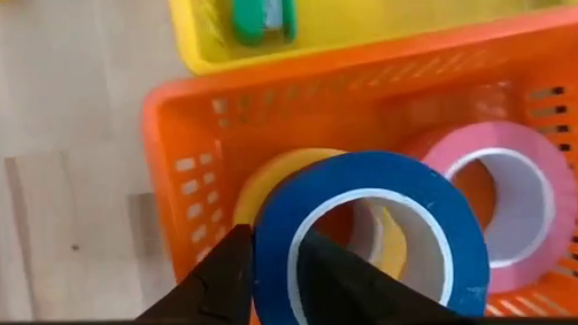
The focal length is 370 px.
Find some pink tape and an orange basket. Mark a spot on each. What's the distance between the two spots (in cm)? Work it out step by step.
Pink tape: pixel (530, 230), depth ~ 13.2 cm
Orange basket: pixel (433, 94), depth ~ 15.0 cm
Offset across the image ~ 5.8 cm
Depth offset = 15.0 - 13.2 = 1.8 cm
Distance = sqrt(offset across the image**2 + depth offset**2) = sqrt(5.8**2 + 1.8**2) = 6.1 cm
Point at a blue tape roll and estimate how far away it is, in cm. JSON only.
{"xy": [379, 176], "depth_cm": 9.4}
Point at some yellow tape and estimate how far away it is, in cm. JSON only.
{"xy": [392, 264], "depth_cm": 11.3}
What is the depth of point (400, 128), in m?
0.15
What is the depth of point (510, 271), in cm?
13.1
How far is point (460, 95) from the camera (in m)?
0.15
